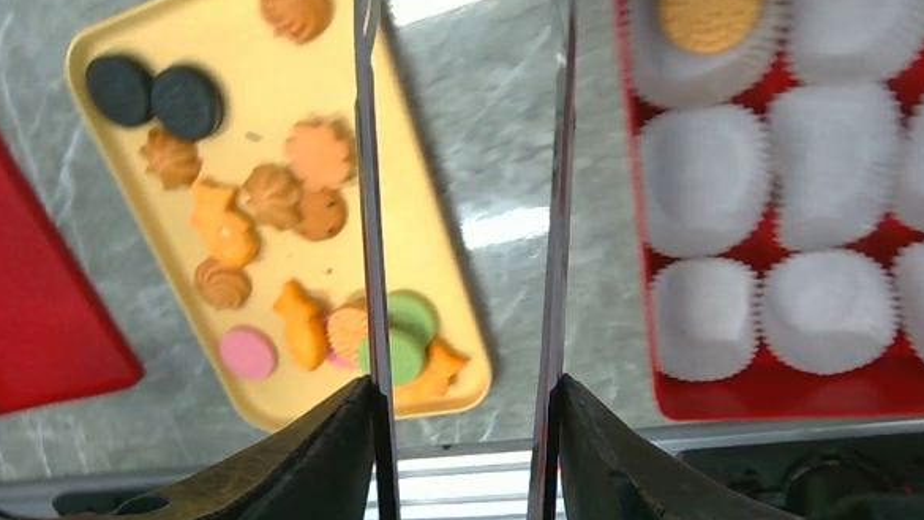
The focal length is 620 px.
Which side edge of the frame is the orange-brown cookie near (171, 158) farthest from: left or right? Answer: right
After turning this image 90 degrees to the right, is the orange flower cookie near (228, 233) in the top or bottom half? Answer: top
